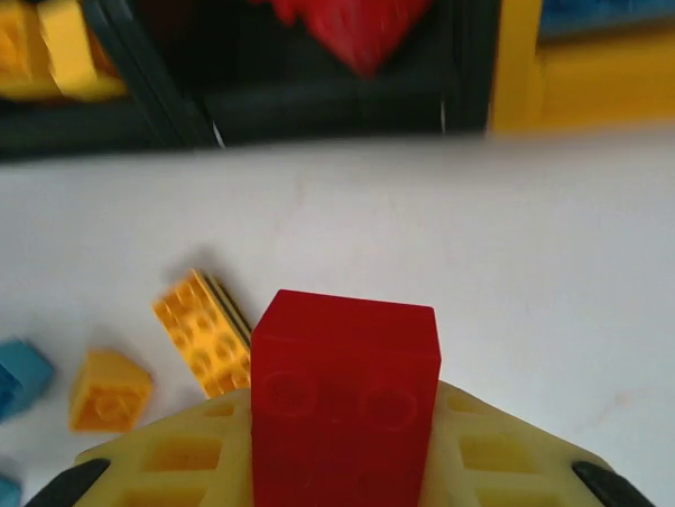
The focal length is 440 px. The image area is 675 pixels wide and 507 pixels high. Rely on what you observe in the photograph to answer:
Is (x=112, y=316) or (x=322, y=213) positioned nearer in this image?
(x=322, y=213)

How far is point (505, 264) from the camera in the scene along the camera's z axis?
19.1 centimetres

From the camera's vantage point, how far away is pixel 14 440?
0.268 m

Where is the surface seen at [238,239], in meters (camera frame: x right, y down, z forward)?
(-0.050, -0.007, 0.220)

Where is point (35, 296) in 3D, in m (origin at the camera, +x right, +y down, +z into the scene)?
(-0.178, 0.025, 0.254)

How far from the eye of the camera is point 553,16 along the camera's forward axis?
0.153 meters

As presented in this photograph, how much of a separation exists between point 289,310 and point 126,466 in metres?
0.034

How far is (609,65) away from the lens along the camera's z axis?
13.6 cm

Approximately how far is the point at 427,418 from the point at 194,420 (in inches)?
1.57

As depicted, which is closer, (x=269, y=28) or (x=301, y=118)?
(x=301, y=118)

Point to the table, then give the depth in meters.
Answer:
(558, 277), 0.186 meters

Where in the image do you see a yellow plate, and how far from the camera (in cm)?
[205, 328], 20.5 cm

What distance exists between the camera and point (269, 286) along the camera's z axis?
0.218 m

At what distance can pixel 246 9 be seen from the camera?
205 millimetres

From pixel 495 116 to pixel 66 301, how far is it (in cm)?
24.3

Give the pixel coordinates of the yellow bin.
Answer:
[603, 86]

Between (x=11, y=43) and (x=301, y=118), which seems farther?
(x=11, y=43)

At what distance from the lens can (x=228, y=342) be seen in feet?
0.667

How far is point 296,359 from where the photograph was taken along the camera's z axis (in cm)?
7.2

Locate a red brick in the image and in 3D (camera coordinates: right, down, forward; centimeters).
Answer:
(345, 395), at (0.1, 2.3, 7.3)

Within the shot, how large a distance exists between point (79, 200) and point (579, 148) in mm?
250
